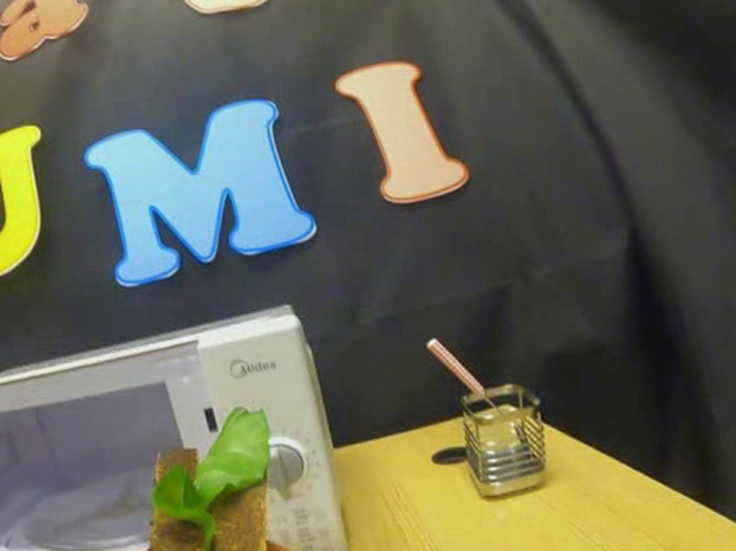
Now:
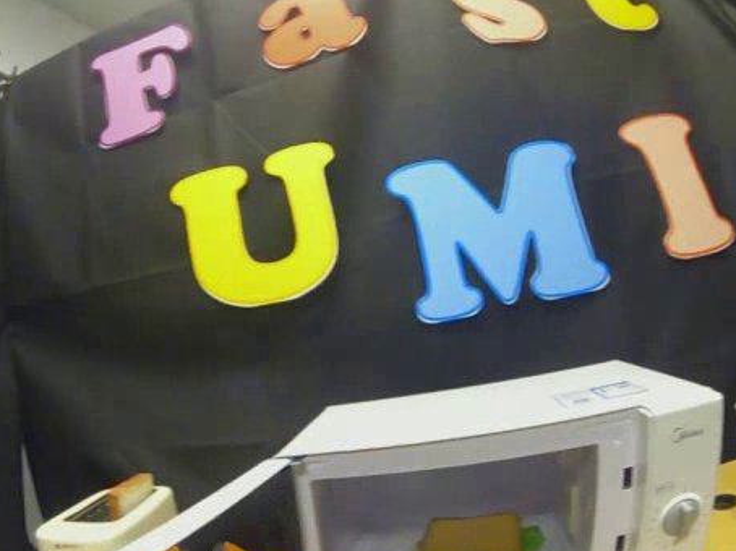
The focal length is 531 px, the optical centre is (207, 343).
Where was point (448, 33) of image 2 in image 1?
[168, 9]
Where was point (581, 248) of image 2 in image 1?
[283, 202]
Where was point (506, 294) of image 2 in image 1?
[203, 252]
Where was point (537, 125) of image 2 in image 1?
[244, 87]
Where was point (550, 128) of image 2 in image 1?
[257, 89]
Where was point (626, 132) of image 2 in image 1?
[343, 84]
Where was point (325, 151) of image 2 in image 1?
[33, 133]
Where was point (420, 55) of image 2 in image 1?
[136, 33]
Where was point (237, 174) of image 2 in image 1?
out of view
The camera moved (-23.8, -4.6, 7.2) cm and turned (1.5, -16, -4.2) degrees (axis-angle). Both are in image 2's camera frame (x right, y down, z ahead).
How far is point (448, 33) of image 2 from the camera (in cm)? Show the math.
Match in image 1: (168, 9)
Lens distortion: too large to triangulate
Estimated depth ~ 75.0 cm
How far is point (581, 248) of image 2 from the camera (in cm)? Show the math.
Match in image 1: (283, 202)
Lens distortion: too large to triangulate
Estimated depth ~ 67.3 cm
